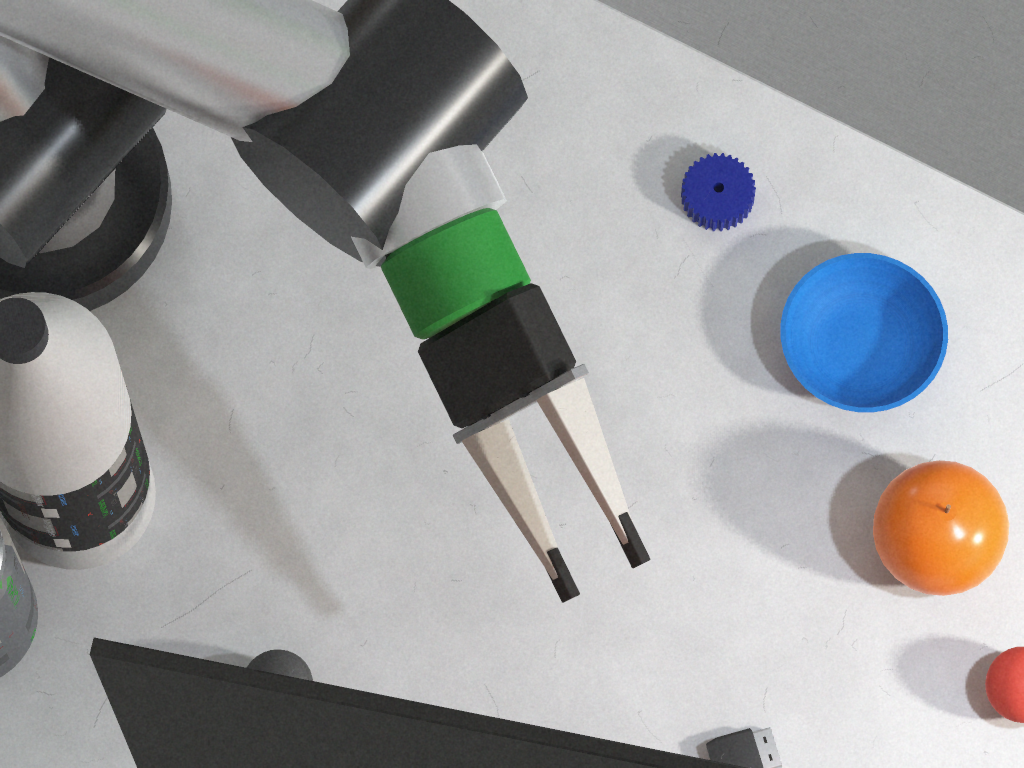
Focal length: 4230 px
A straight line from the gear @ (x=713, y=182) to the bowl @ (x=864, y=332) would be 12 centimetres long.
The bottle @ (x=68, y=436) has a depth from the camera of 217 centimetres.
The bottle @ (x=68, y=436) lies at a distance from the surface at (x=893, y=361) of about 52 centimetres.
Seen from the camera, the bowl @ (x=864, y=332) lies at a depth of 243 centimetres.
